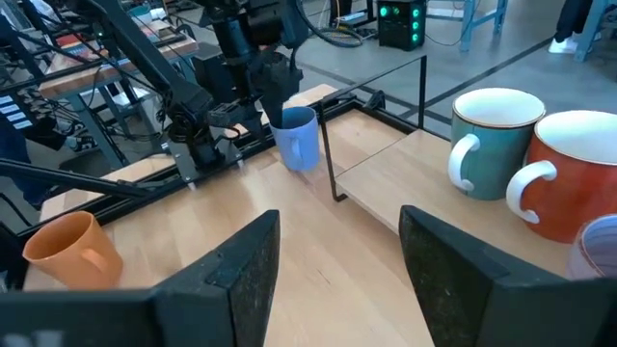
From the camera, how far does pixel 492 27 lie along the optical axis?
3428 millimetres

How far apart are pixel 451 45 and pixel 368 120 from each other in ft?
10.161

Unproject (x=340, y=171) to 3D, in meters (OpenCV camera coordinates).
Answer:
(0.061, -0.006, 0.580)

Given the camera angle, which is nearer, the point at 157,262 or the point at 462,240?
the point at 462,240

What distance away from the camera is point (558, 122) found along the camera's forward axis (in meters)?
0.320

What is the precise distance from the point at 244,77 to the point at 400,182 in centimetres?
27.7

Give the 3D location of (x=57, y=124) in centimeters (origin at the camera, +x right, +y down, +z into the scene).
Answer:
(-194.9, -38.5, 242.7)

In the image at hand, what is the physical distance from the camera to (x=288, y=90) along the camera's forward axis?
0.474 metres

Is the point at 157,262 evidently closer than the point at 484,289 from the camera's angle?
No

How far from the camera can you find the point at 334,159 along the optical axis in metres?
0.614

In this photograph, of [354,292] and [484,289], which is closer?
[484,289]

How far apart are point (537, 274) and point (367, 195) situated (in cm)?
39.6

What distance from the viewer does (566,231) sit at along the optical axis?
33.0cm

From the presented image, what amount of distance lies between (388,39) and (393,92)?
4.012ft

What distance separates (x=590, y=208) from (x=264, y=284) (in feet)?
1.181

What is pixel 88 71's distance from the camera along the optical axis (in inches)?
60.27

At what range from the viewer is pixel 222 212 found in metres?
0.549

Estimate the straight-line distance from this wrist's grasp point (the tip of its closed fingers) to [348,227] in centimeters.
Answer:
37.2

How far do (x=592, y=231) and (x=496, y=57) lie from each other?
319.1cm

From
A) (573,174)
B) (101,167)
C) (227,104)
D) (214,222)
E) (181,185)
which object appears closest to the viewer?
(573,174)

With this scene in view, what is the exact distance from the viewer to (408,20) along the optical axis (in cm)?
322.7

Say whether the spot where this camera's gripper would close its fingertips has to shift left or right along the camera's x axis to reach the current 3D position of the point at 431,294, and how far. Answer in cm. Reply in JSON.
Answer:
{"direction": "right", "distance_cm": 2.3}

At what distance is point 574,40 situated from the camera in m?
2.620

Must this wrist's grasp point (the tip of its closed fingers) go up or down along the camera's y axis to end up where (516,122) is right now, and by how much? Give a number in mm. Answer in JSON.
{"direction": "up", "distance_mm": 74}

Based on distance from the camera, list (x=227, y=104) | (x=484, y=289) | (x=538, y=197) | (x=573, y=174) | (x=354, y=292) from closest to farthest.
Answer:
(x=484, y=289) → (x=573, y=174) → (x=538, y=197) → (x=354, y=292) → (x=227, y=104)

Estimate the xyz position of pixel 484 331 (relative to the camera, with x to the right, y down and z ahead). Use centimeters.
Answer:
(3.5, 3.1, 6.2)

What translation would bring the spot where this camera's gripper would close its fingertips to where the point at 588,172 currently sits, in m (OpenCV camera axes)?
(0.241, -0.020, 0.170)
